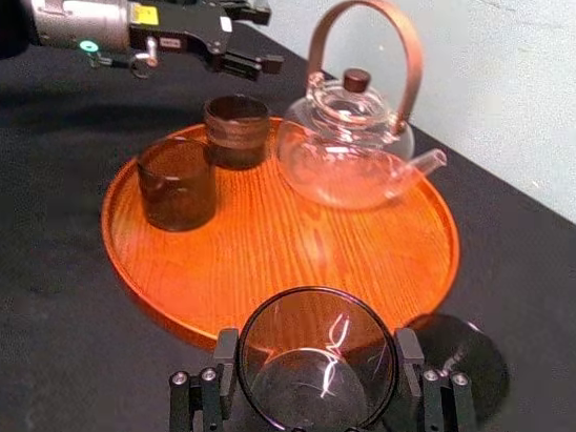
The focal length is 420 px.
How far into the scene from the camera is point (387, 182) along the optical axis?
1.292 feet

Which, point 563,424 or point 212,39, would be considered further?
point 212,39

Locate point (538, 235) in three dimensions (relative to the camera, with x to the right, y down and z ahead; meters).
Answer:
(0.264, 0.021, 0.425)

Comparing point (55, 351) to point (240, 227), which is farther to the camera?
point (240, 227)

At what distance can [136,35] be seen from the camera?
402 millimetres

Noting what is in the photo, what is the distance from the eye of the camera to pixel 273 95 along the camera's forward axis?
0.635 meters

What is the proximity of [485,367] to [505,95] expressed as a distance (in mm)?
365

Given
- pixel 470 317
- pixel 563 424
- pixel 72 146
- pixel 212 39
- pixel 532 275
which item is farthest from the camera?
pixel 72 146

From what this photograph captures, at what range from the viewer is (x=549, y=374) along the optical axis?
0.297 meters

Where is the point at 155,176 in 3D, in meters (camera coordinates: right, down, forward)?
(-0.107, -0.032, 0.338)

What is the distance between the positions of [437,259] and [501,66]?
26.9 centimetres

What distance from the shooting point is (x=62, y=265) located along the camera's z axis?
1.105 feet

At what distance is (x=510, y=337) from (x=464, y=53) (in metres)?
0.367

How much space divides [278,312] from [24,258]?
0.843 ft

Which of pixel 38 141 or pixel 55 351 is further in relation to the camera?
pixel 38 141

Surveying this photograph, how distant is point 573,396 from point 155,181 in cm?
35.4

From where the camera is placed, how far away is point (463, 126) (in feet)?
1.806

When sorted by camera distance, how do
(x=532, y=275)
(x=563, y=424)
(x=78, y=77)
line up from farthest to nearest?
(x=78, y=77) → (x=532, y=275) → (x=563, y=424)

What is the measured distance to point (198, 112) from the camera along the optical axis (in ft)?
1.852

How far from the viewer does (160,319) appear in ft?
0.972

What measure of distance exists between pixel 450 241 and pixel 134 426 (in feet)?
0.995

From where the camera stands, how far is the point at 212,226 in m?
0.387

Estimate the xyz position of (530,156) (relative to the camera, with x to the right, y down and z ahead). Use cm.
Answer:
(29.2, -7.3, 48.7)
